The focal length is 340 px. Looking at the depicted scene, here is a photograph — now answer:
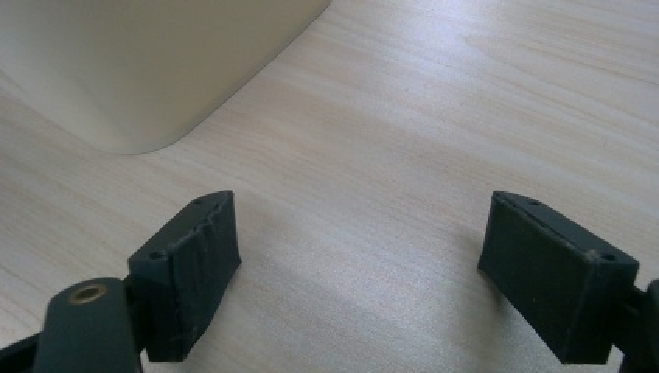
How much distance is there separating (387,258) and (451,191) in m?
0.035

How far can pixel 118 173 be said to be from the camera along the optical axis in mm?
124

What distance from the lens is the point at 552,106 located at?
0.460ft

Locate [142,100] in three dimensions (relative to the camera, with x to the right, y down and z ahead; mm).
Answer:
(-66, -31, 120)

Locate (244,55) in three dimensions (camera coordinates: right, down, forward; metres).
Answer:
(-0.036, -0.056, 0.144)

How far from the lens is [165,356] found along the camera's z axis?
0.066 meters

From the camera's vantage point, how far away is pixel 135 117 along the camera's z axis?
122 mm

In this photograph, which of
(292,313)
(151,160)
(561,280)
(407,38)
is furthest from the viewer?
(407,38)

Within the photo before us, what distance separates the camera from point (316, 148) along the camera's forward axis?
12.9cm

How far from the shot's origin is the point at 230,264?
95mm

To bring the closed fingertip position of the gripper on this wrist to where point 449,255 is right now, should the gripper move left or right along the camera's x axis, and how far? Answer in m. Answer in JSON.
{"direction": "right", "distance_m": 0.031}

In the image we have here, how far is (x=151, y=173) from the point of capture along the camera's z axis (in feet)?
0.408

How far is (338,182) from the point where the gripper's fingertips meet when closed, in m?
0.014

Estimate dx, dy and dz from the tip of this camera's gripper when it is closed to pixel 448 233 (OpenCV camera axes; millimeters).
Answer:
(31, 9, 1)

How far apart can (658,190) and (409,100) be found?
0.312 feet

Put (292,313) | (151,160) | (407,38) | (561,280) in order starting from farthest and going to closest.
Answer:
(407,38) → (151,160) → (292,313) → (561,280)

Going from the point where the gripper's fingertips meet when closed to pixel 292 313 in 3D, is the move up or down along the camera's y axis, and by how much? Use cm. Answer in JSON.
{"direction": "down", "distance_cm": 3.2}

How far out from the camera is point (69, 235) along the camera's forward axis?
0.371ft

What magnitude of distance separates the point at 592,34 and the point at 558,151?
0.077 meters

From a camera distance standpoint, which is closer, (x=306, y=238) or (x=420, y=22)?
(x=306, y=238)

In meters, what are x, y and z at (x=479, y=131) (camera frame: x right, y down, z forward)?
(0.060, -0.022, 0.134)

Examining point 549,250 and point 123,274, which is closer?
point 549,250

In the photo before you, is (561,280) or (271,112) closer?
(561,280)

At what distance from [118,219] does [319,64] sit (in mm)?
101

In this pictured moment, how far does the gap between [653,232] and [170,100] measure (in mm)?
176

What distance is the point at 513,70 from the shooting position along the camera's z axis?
15.0cm

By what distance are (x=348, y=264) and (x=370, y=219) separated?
17 millimetres
